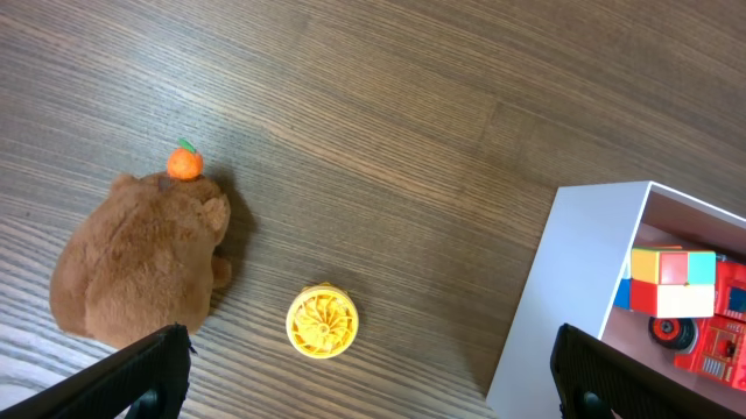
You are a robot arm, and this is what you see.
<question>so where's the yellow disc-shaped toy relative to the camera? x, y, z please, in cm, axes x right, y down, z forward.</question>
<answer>(-3.6, 7.8, 26.5)</answer>
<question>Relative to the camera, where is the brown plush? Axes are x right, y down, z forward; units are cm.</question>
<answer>(-12.4, 3.3, 19.7)</answer>
